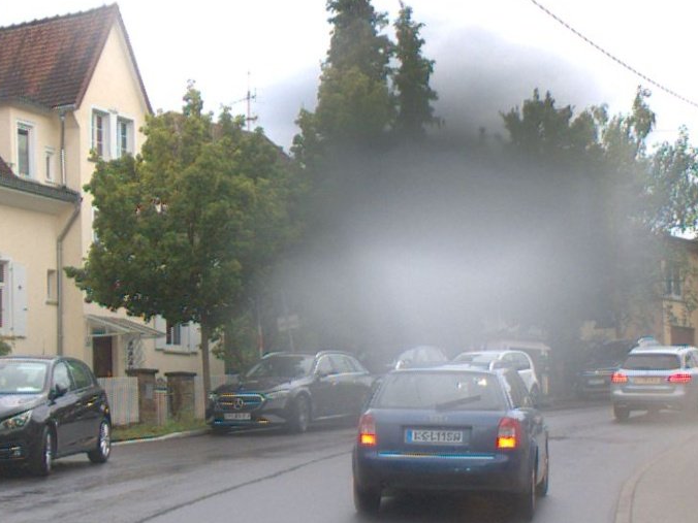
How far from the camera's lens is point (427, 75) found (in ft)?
176

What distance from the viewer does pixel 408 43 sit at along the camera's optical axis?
173 feet

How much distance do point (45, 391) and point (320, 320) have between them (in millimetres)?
20532

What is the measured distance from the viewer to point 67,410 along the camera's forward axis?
21.2 m

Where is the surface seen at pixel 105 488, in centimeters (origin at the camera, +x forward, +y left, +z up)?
(1889, 279, -247)

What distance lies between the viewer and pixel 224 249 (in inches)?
1301

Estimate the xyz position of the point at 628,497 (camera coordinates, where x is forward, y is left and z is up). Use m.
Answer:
(17.99, -3.00, -2.42)

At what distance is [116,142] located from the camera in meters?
41.6

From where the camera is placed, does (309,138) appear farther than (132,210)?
Yes

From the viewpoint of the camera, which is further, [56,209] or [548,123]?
[548,123]

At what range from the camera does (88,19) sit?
42.0 metres

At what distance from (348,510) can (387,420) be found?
65.4 inches

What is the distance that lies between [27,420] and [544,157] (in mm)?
32194

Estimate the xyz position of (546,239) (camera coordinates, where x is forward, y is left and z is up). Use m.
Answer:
(48.87, -5.72, 0.58)

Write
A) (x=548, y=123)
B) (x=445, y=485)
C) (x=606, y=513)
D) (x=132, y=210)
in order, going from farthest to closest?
(x=548, y=123) > (x=132, y=210) > (x=606, y=513) > (x=445, y=485)

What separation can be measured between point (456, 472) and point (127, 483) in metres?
5.85

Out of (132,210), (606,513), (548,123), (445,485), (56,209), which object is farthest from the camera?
(548,123)

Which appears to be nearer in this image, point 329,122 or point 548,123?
point 329,122

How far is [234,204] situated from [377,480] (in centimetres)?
1884

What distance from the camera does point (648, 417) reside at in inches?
1374

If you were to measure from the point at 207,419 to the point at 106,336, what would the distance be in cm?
744

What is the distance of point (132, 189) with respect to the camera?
110 ft

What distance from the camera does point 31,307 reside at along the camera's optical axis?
128ft
